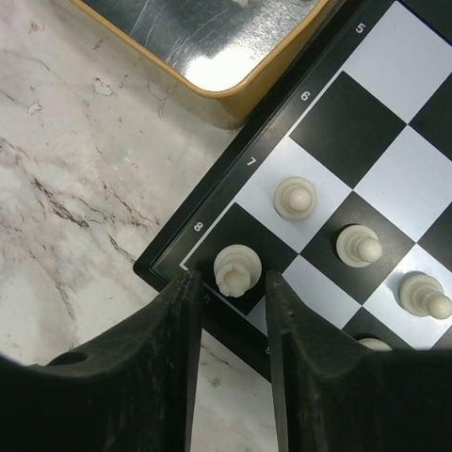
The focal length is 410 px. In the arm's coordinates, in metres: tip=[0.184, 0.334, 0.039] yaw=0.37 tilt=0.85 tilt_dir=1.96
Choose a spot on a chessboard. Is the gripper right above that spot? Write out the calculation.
Chessboard: at (451, 115)
Where the gripper would land: (233, 279)
Offset right in the image ≈ 0.080 m
Offset up in the image ≈ 0.060 m
Image right, in the arm's axes = (cos(yaw), sin(yaw)) = (cos(0.37), sin(0.37)) = (0.932, 0.362)
Image up, in the arm's axes = (-sin(yaw), cos(yaw)) = (-0.362, 0.932)
Move = offset right * image right + offset up * image up = 0.080 * (0.932, 0.362) + 0.060 * (-0.362, 0.932) = (0.053, 0.085) m
Goal = tip + move = (0.184, 0.334) + (0.053, 0.085) = (0.237, 0.419) m
Length of the move = sqrt(0.053^2 + 0.085^2) = 0.100 m
Lined up (within 0.02 m)? 0.100 >= 0.02, so no
